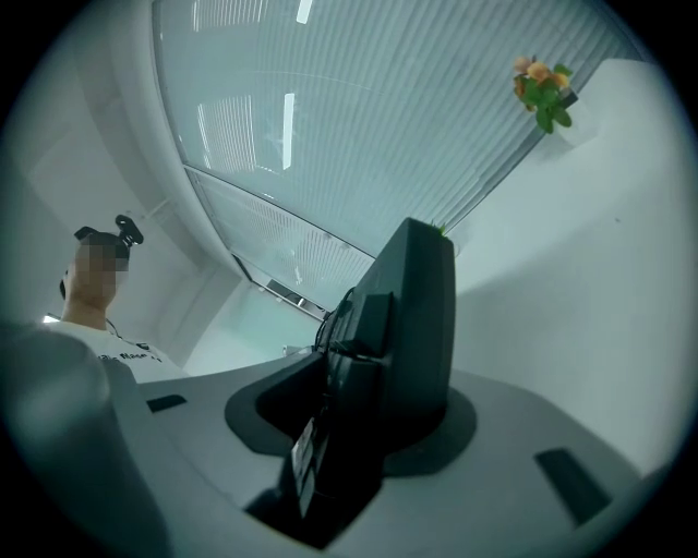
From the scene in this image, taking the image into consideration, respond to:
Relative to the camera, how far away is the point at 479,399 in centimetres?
13.4

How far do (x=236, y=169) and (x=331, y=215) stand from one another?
1.713ft

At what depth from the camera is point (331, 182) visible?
52.0 centimetres

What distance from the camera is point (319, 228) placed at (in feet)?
2.34

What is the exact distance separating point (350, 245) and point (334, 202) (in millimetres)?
205

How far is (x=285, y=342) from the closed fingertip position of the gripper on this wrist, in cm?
239.2

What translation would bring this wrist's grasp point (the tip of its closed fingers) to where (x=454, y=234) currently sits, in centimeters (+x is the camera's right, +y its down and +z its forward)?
(28.5, -16.3, 28.3)

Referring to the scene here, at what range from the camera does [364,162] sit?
1.394 feet

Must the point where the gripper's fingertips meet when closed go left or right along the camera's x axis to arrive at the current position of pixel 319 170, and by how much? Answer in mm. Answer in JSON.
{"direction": "left", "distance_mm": 97}

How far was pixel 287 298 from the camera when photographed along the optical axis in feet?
7.75

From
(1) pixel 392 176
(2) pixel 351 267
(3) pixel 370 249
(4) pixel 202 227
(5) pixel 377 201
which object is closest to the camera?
(1) pixel 392 176

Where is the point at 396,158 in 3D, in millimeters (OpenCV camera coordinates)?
(126, -318, 381)

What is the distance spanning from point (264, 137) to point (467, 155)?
63.7cm

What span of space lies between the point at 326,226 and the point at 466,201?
52.6cm

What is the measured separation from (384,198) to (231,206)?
35.69 inches

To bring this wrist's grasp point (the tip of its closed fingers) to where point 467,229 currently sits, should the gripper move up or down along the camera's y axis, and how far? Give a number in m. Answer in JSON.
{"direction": "up", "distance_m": 0.163}

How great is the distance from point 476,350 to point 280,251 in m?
1.06

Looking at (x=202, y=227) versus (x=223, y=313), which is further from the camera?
(x=223, y=313)

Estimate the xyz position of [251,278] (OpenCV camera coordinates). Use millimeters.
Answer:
(-1491, 36, 2284)

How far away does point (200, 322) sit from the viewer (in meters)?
1.93

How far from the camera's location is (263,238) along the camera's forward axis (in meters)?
0.97

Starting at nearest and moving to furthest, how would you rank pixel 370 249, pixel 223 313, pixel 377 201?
pixel 377 201
pixel 370 249
pixel 223 313

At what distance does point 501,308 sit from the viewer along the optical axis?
0.17m

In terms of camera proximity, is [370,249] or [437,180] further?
[370,249]

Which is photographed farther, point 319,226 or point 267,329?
point 267,329

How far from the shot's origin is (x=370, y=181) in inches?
18.39

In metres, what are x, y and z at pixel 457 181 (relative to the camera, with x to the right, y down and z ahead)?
(0.286, -0.252, 0.357)
